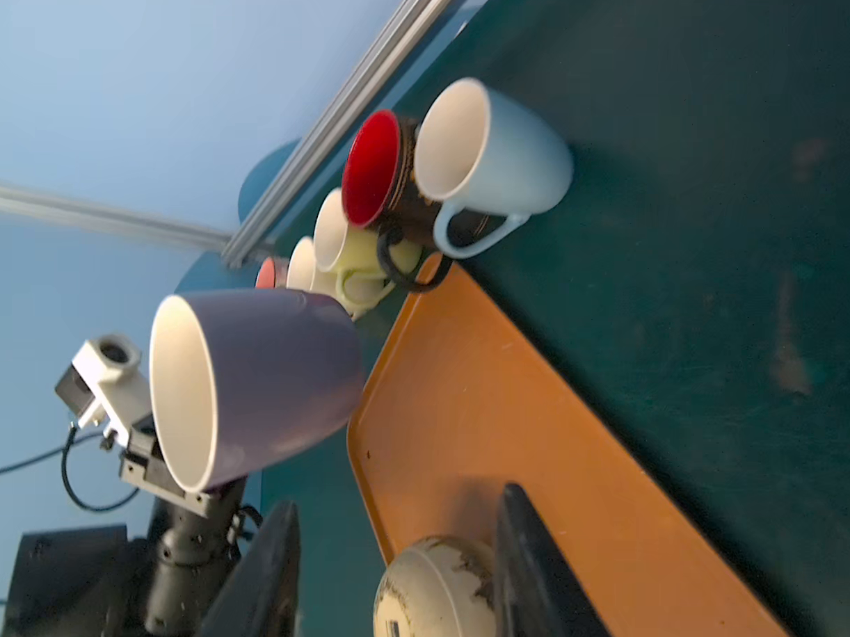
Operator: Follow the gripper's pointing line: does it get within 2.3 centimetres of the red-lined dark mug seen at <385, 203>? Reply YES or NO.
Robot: NO.
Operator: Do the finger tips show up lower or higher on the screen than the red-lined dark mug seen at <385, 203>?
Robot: Lower.
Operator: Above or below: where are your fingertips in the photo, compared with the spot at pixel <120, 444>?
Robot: Below.
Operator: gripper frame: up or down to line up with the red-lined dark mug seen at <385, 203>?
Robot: down
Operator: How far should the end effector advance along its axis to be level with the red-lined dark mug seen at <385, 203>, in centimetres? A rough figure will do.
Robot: 30
